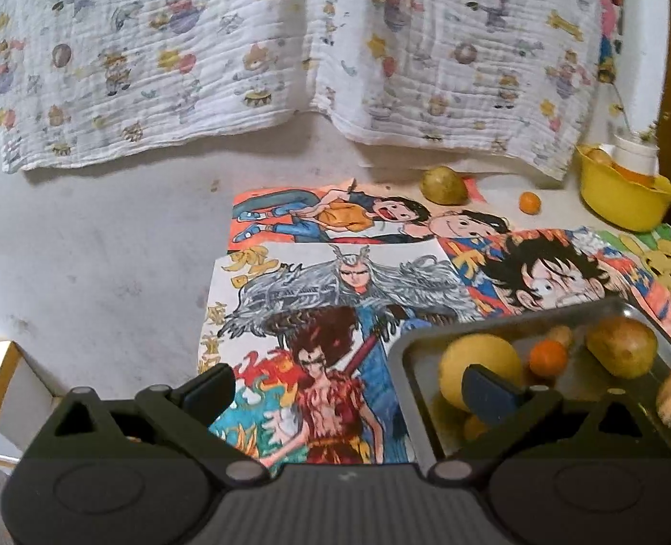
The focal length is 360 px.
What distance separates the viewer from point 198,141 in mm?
446

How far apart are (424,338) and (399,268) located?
109 mm

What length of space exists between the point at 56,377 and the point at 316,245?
803mm

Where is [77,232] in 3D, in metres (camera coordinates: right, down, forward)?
(-0.436, -0.069, 0.482)

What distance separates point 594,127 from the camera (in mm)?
495

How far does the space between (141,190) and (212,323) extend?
12.31 inches

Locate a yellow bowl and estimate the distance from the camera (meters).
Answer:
[628,202], 0.408 meters

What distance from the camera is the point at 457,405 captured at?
217mm

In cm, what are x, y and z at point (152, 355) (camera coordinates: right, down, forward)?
(-38.7, 17.2, 66.2)

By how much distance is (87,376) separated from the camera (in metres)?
0.68

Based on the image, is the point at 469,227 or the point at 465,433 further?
the point at 469,227

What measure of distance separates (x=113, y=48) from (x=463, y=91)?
48.4 centimetres

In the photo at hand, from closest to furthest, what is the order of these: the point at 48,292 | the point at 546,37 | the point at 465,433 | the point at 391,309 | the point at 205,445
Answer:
1. the point at 205,445
2. the point at 465,433
3. the point at 391,309
4. the point at 546,37
5. the point at 48,292

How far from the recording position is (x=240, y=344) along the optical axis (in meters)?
0.27

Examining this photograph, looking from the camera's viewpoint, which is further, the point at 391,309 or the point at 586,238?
the point at 586,238

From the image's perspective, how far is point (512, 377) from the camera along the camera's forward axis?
0.675 feet

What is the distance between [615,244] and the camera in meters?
0.42

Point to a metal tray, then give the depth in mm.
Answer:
(408, 357), 266 mm

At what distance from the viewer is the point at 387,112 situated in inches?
15.59
